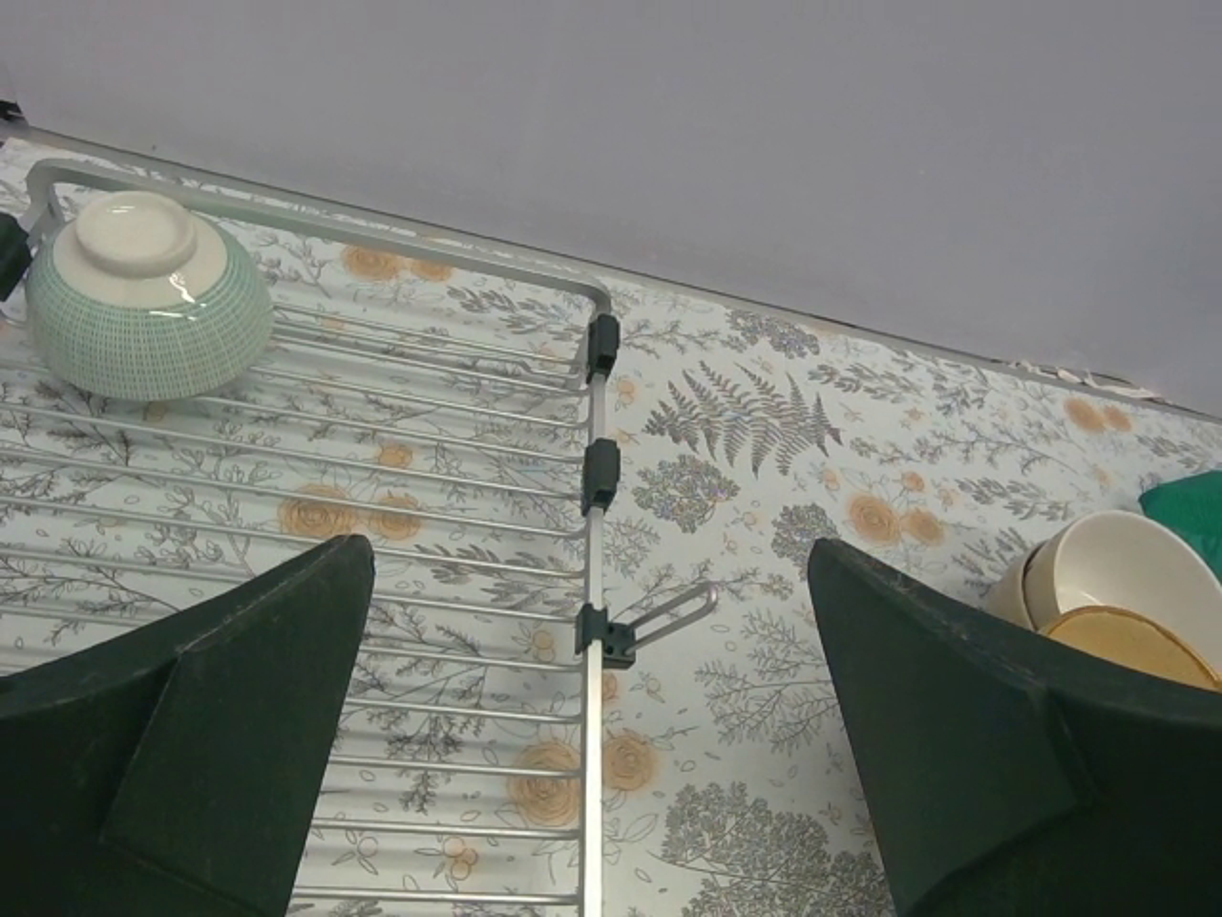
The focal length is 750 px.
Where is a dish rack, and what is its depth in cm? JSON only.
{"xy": [138, 507], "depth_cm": 37.2}
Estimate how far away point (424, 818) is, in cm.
33.2
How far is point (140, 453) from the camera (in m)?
0.387
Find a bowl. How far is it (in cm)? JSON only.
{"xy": [149, 304], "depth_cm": 33.5}
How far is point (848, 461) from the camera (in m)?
0.535
